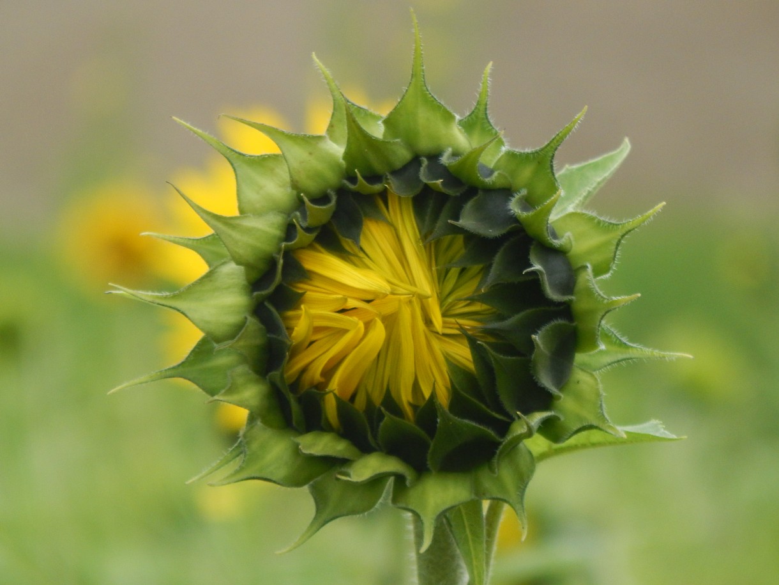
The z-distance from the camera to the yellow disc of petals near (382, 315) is 31.7 centimetres.
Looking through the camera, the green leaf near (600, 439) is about 32.9 centimetres away.
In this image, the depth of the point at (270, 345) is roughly 32.8 centimetres.
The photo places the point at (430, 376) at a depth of 31.8 centimetres.
